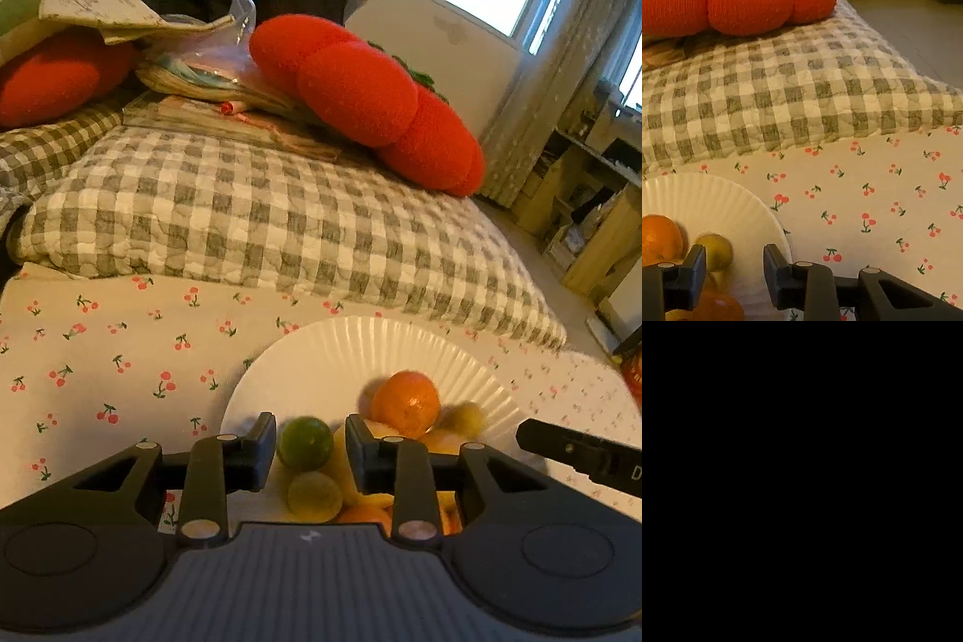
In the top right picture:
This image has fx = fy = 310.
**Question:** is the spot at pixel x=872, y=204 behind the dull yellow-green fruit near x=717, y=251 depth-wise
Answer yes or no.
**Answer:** Yes.

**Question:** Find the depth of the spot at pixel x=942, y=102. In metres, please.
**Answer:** 0.304 metres.

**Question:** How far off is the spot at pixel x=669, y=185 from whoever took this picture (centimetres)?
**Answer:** 23.7 centimetres.

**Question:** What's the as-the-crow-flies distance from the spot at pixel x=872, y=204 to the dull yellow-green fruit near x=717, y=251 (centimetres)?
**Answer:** 13.0 centimetres.

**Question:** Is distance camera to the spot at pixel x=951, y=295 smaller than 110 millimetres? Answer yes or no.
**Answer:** No.

